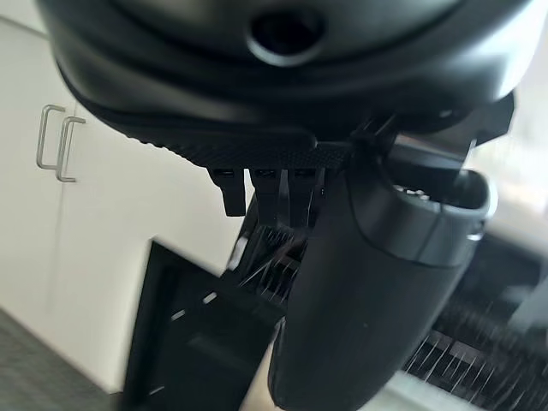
From the camera's point of view, is pixel (294, 352) or pixel (332, 14) farther away? pixel (294, 352)
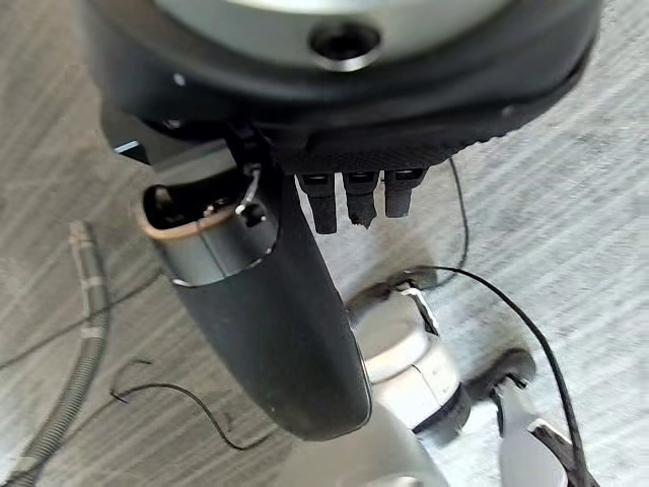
From the camera's point of view, is pixel (490, 366) or pixel (386, 152) farther away? pixel (490, 366)
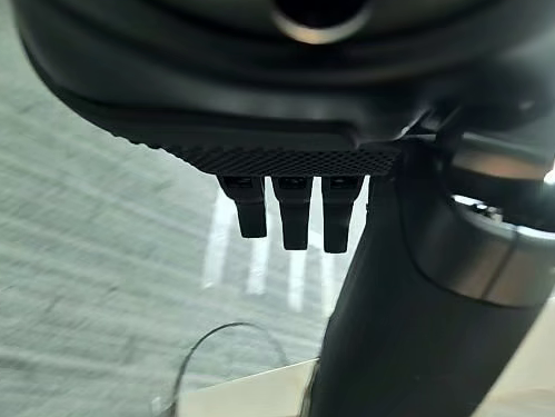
From the camera's point of view, is pixel (42, 325) or pixel (185, 271) farther away? pixel (185, 271)
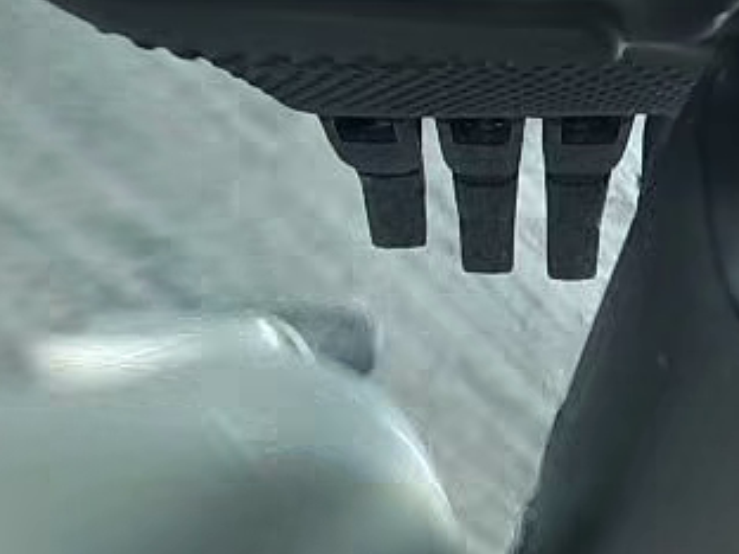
From the camera's point of view, is pixel (560, 152) or pixel (242, 204) farther away? pixel (242, 204)
